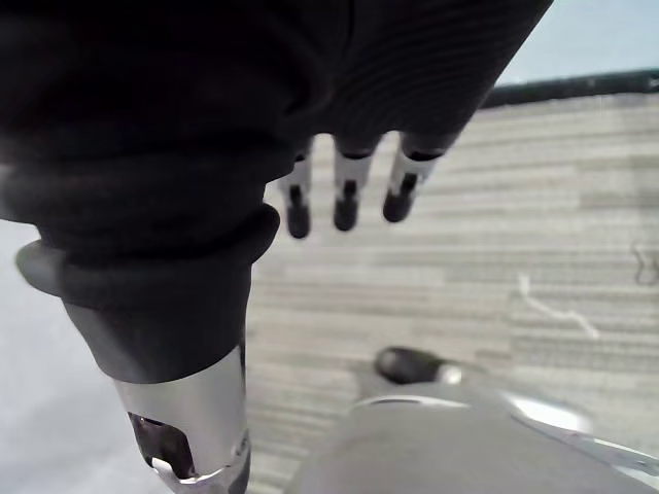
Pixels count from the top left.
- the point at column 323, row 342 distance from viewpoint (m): 0.617
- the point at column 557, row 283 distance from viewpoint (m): 0.503
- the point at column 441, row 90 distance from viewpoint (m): 0.066
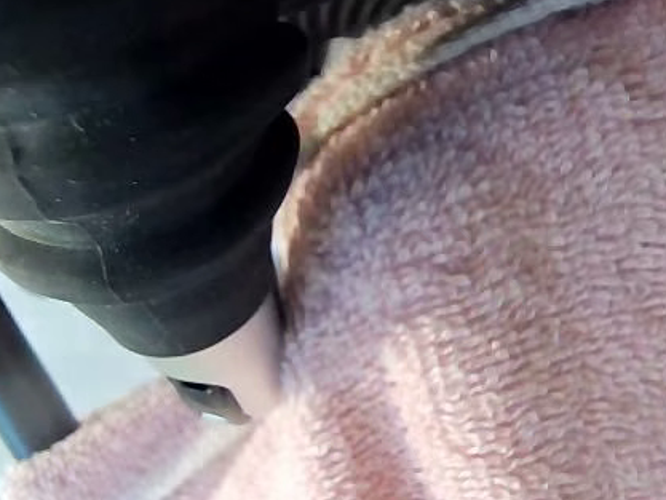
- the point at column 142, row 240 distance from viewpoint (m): 0.062
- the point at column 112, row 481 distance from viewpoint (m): 0.119
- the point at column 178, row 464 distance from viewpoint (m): 0.111
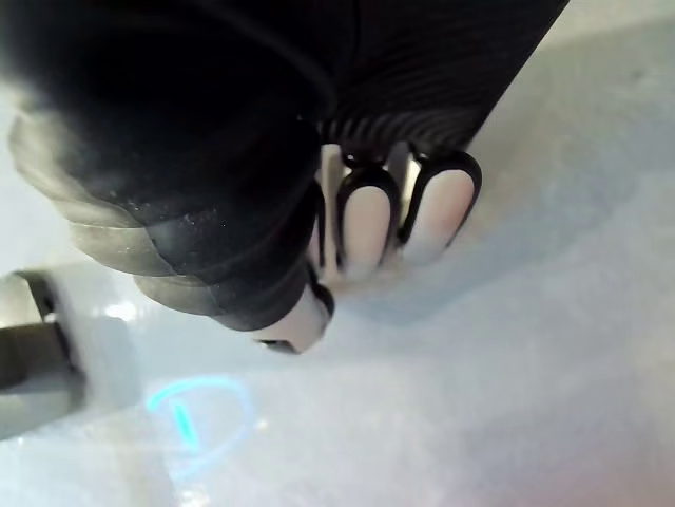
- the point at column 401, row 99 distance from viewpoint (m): 0.070
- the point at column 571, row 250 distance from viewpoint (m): 0.132
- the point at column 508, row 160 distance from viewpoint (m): 0.136
